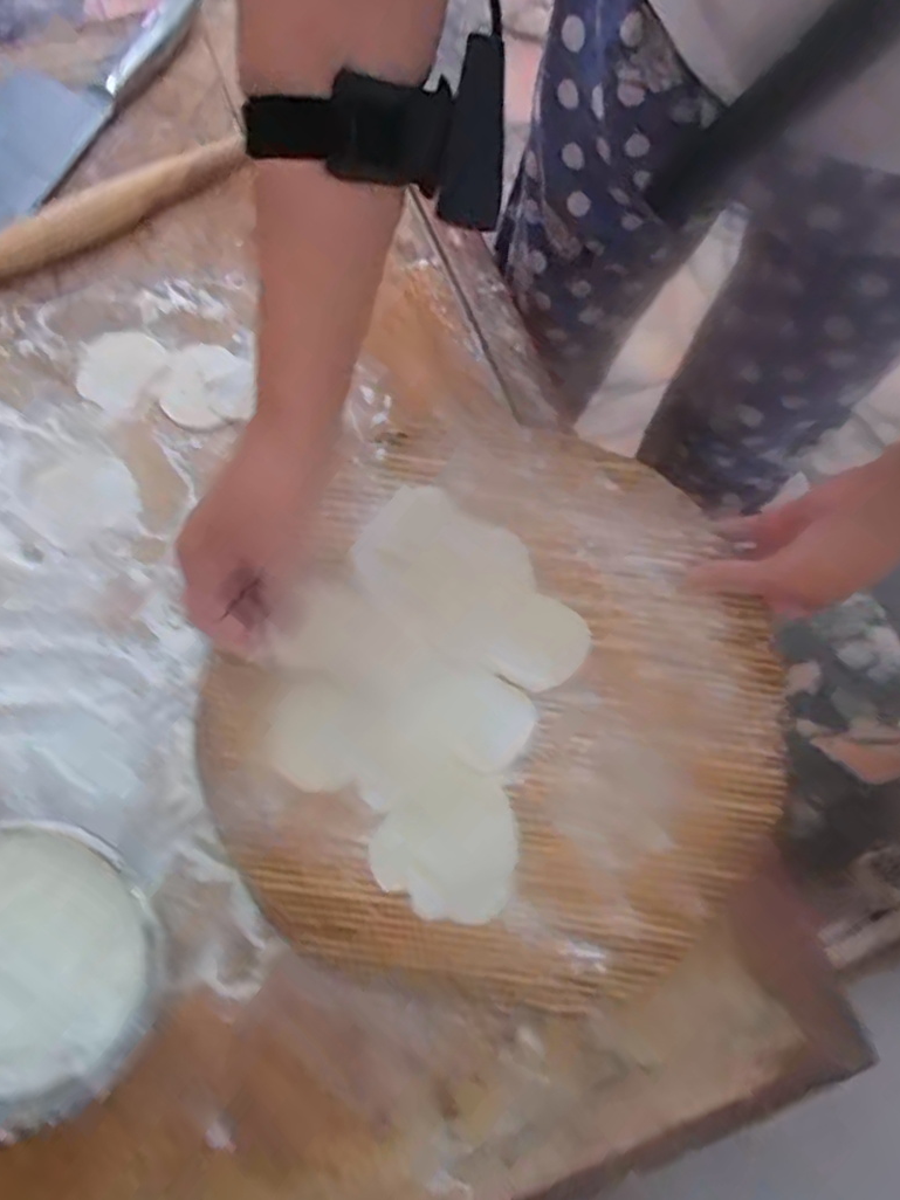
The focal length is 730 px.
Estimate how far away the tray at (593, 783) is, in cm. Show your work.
Endpoints: (511, 421), (511, 1004)
Real size ≈ 36.0 cm
Size in pixels = 1004 - 421 = 583 px
Depth = focal length × real size / size in pixels = 730 × 36.0 / 583 = 45.1 cm
